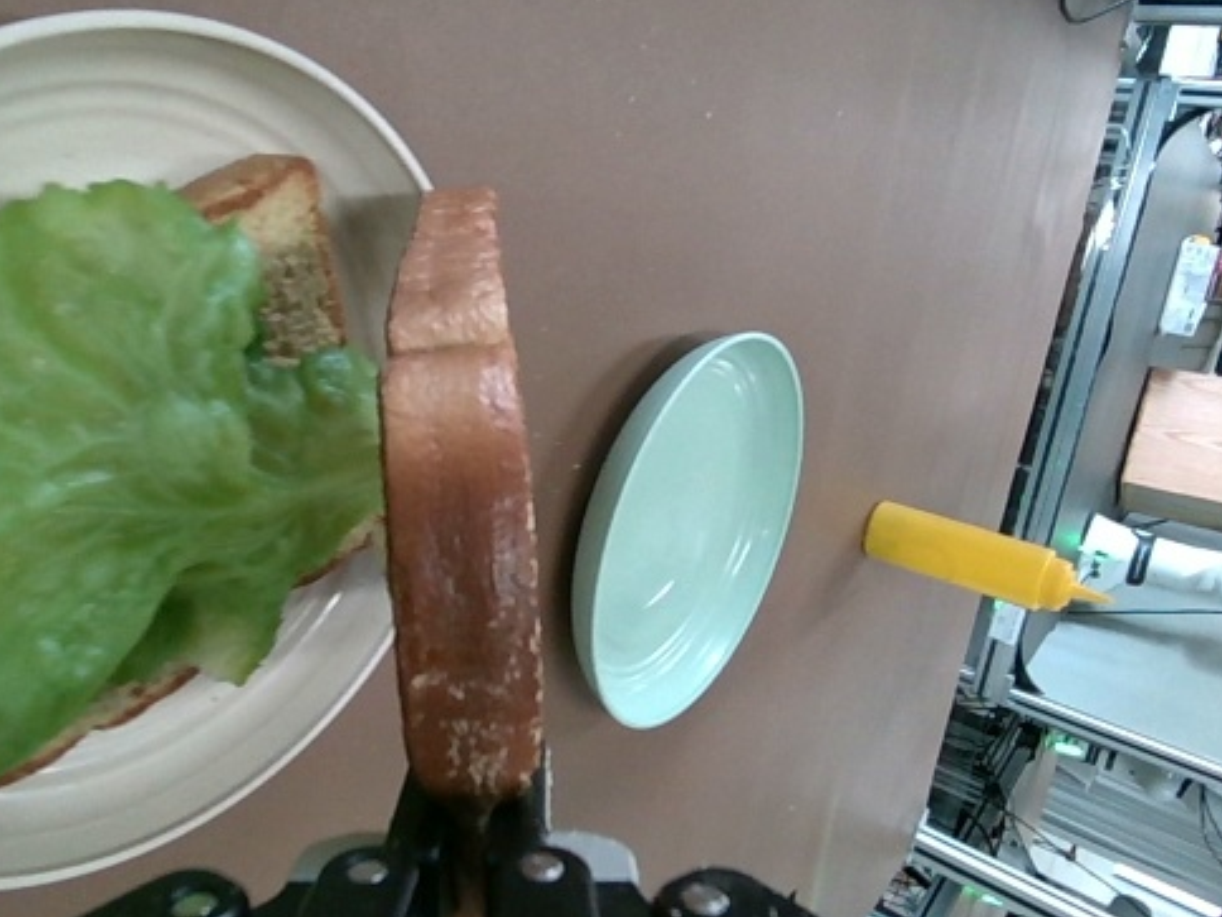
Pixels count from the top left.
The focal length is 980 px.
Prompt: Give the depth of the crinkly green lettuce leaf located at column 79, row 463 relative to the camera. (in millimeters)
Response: I'd estimate 187 millimeters.

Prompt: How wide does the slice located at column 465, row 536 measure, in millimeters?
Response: It measures about 19 millimeters.

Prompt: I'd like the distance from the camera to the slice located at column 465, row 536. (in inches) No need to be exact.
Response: It's roughly 5 inches from the lens.

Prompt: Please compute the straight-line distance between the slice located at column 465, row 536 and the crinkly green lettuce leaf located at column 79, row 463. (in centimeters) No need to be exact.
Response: ~10 centimeters

